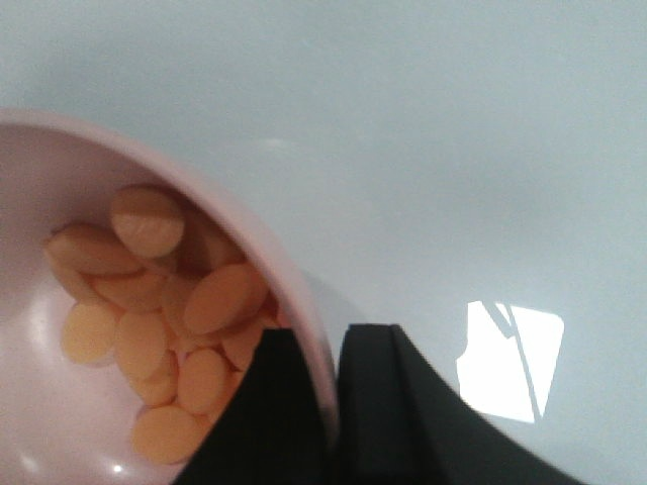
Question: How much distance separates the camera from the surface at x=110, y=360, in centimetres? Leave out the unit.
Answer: 15.5

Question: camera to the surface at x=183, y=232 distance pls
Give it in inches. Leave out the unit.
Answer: 5.4

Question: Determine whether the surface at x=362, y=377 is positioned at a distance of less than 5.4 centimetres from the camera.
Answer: No.

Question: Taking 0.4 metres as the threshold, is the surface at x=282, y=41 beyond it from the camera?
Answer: No.

